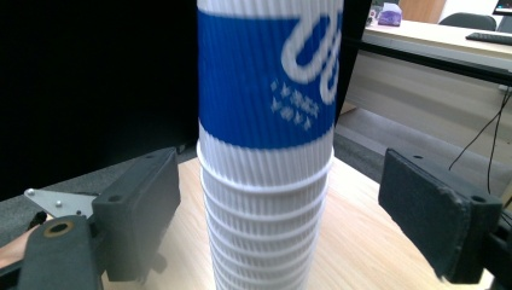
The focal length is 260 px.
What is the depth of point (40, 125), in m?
1.054
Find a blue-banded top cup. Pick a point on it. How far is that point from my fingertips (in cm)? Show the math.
Where the fingertips would meet: at (276, 160), depth ≈ 11.2 cm
Blue-banded top cup: at (266, 77), depth ≈ 9.7 cm
Forward = object depth - fingertip depth = 9.7 - 11.2 = -1.5 cm
Right of the fingertips ≈ -0.5 cm
Down from the fingertips ≈ -3.1 cm
Total distance = √(forward² + right² + down²) = √((-1.5)² + (-0.5)² + (-3.1)²) = 3.5 cm
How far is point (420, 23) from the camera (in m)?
1.823
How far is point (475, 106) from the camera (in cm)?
127.1
